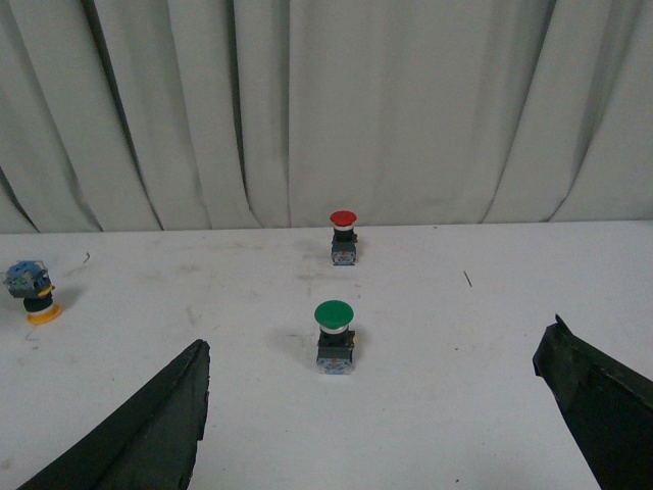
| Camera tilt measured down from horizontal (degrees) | 30 |
